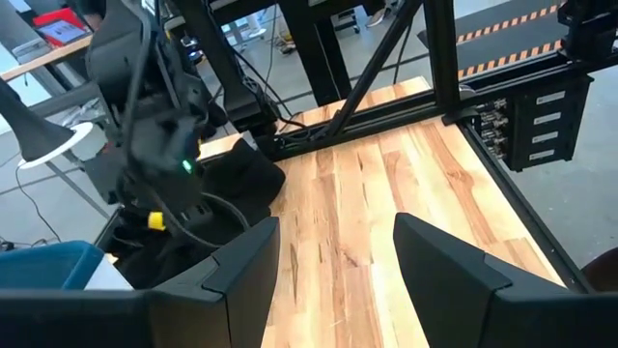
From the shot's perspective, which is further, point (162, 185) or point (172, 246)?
point (172, 246)

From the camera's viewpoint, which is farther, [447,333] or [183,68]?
[183,68]

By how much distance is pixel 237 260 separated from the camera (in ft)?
0.234

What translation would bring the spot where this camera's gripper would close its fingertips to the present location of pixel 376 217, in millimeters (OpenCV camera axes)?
(87, 41, 360)

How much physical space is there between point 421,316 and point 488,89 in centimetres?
55.8

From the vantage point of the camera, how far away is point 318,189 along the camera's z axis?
559mm

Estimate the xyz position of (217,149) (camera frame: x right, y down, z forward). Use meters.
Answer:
(-0.227, -0.068, 0.759)

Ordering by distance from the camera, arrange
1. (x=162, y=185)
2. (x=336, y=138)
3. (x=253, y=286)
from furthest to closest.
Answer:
1. (x=336, y=138)
2. (x=162, y=185)
3. (x=253, y=286)

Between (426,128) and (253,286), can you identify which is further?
(426,128)

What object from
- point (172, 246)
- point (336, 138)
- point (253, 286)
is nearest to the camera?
point (253, 286)

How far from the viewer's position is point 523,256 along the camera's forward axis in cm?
34.7

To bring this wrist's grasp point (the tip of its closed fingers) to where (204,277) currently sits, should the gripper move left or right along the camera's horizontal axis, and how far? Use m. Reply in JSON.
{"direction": "left", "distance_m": 0.032}

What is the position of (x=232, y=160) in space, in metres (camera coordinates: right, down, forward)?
(-0.128, -0.026, 0.505)

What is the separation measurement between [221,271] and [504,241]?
0.394 m

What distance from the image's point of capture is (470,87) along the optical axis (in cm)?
56.1

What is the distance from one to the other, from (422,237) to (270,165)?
0.467 meters

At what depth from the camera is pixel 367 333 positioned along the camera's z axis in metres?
0.346

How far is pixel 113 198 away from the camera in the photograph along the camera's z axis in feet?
1.088

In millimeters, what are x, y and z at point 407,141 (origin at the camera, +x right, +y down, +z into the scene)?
(170, -63, 557)

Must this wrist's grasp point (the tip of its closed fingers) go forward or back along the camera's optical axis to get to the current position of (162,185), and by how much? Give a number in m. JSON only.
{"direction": "forward", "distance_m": 0.184}

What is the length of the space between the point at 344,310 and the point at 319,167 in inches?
11.44

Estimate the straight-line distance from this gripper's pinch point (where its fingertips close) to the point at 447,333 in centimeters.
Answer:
4.5

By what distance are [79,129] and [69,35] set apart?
1.103 metres

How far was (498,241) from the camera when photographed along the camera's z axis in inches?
14.59

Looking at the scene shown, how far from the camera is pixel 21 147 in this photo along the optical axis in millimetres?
1547

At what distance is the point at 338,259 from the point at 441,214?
0.509 feet

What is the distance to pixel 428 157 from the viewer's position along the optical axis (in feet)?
1.673
